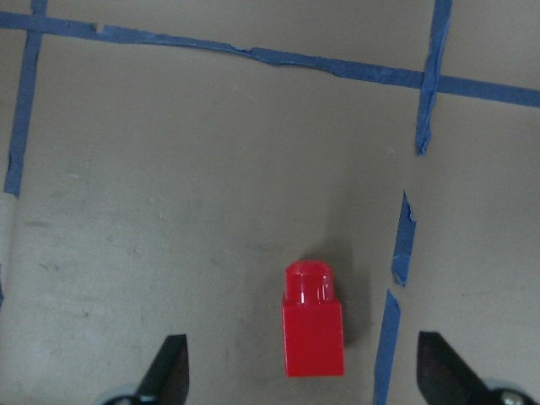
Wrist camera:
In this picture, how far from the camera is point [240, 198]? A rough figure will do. Approximately 23 cm
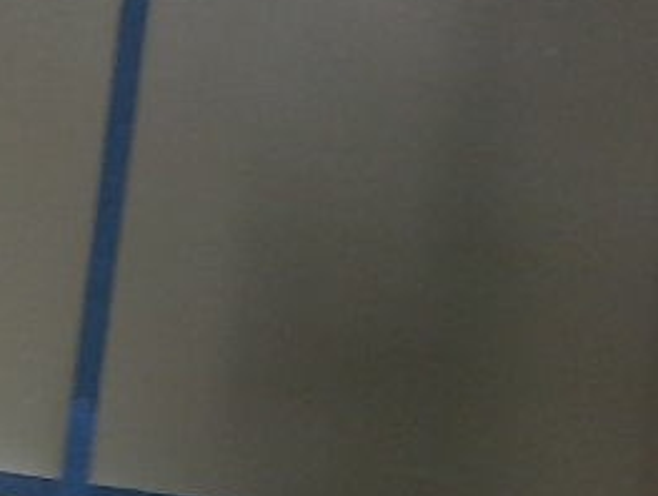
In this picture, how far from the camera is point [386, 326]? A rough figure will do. Approximately 42 cm
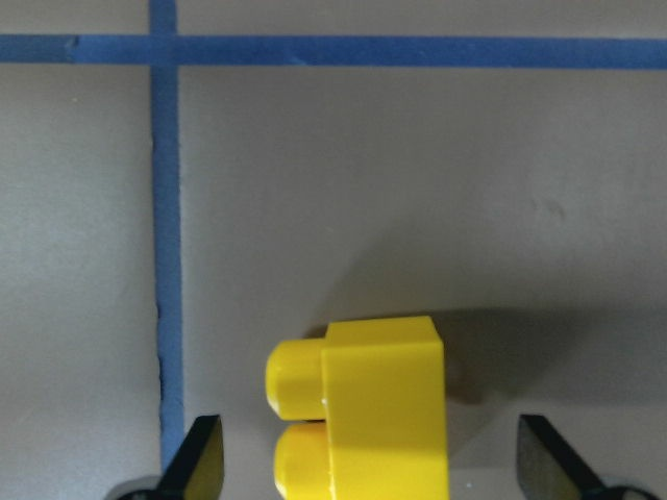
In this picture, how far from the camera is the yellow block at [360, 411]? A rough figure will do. Approximately 15 cm
